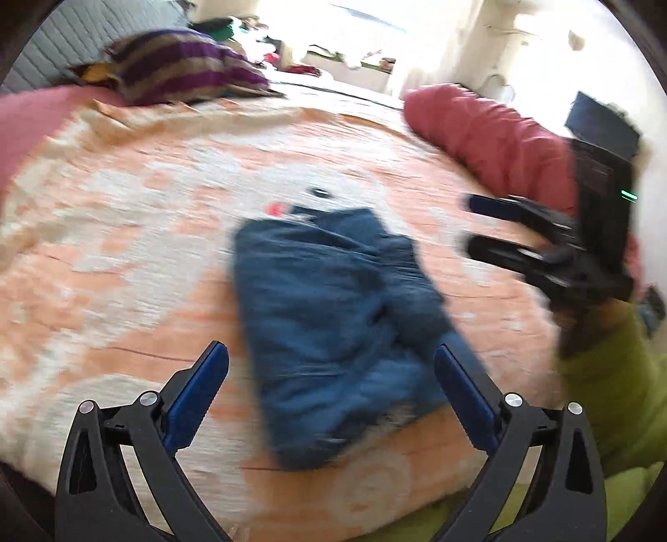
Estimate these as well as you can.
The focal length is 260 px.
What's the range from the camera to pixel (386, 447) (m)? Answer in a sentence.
Looking through the camera, pixel (386, 447) is about 0.149 m away.
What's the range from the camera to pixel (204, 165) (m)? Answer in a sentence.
Looking through the camera, pixel (204, 165) is about 0.341 m away.
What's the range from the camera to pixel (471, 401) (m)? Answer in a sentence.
Looking through the camera, pixel (471, 401) is about 0.071 m away.
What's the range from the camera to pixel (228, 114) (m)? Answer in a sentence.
Looking through the camera, pixel (228, 114) is about 0.440 m away.
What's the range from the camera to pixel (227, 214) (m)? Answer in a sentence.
Looking through the camera, pixel (227, 214) is about 0.283 m away.
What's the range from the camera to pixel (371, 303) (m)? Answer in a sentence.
Looking through the camera, pixel (371, 303) is about 0.182 m away.
